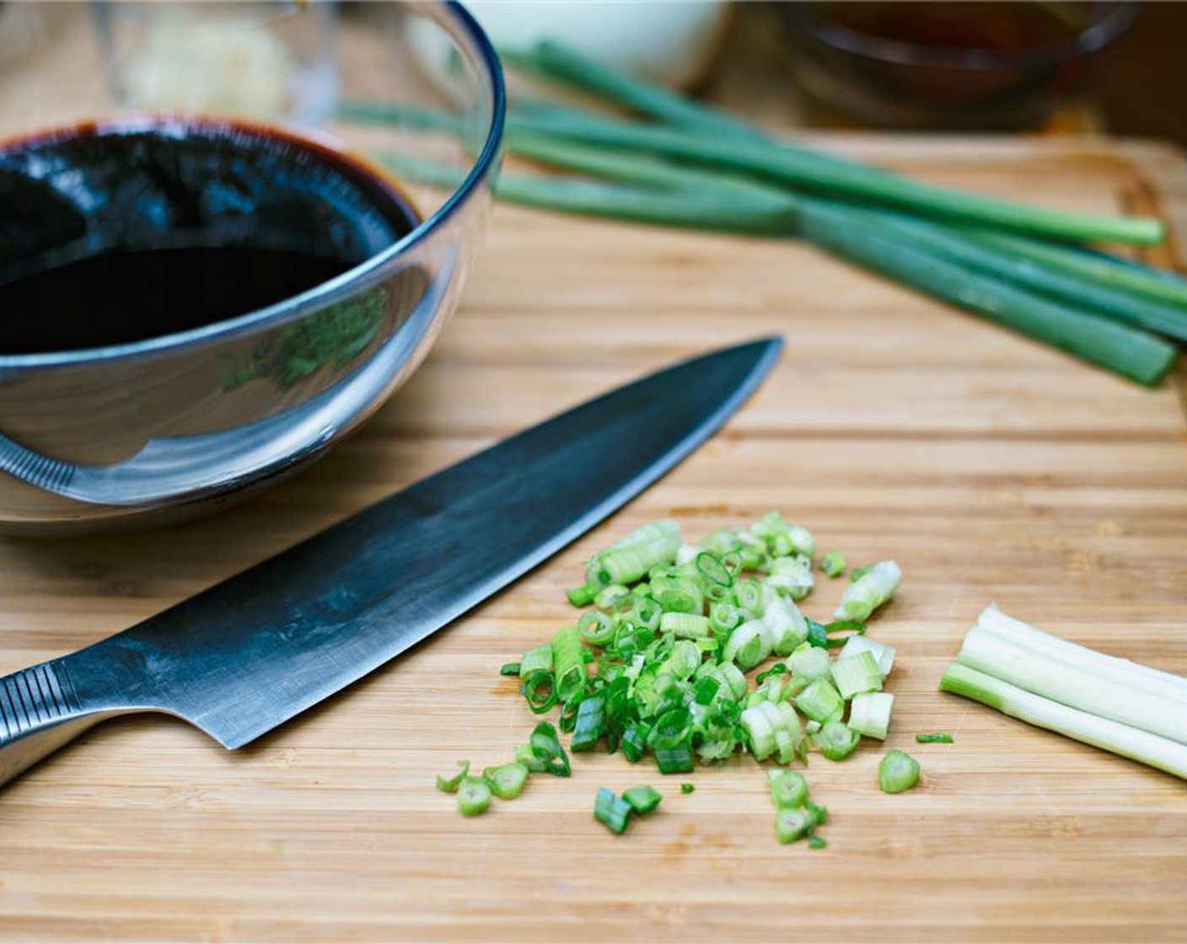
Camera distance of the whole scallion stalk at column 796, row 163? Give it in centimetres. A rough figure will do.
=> 79 cm.
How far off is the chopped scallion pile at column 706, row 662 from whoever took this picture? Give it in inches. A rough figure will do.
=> 24 in.
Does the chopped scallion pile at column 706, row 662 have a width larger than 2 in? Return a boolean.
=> True
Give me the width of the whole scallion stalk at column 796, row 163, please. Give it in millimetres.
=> 13 mm.
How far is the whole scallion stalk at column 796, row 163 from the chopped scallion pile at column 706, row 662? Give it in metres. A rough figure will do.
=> 0.25 m.
